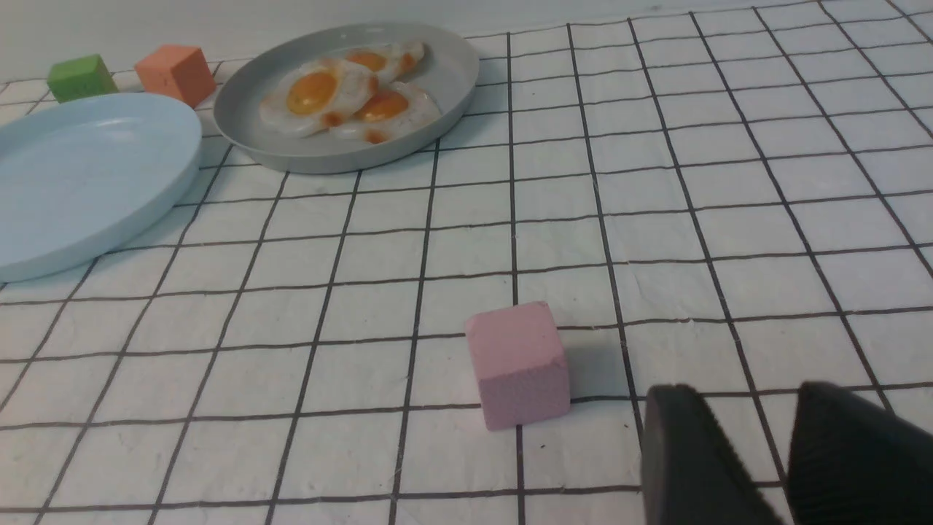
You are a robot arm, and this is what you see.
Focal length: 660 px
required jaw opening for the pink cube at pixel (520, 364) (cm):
3
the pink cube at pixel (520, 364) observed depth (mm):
248
